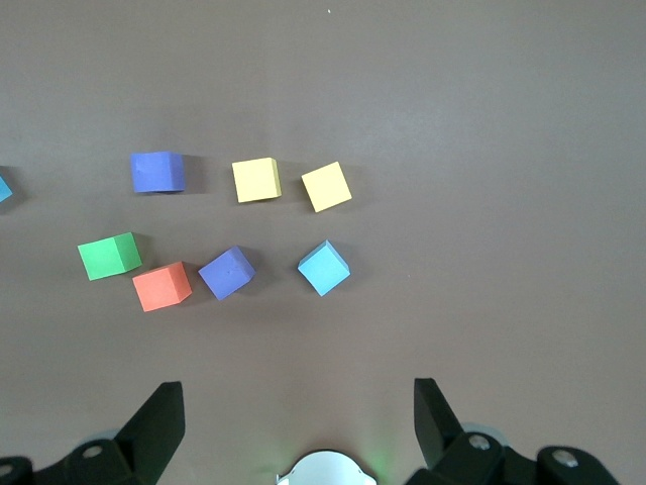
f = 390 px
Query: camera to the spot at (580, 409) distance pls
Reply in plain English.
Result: The spot at (580, 409) is at a depth of 28.2 inches.
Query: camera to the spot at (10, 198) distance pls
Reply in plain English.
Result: The spot at (10, 198) is at a depth of 26.0 inches.
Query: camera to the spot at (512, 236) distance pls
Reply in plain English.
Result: The spot at (512, 236) is at a depth of 26.3 inches.
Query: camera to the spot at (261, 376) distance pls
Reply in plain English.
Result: The spot at (261, 376) is at a depth of 28.0 inches.
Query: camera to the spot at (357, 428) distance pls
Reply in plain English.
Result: The spot at (357, 428) is at a depth of 28.6 inches.
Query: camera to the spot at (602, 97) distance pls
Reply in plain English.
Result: The spot at (602, 97) is at a depth of 24.8 inches.
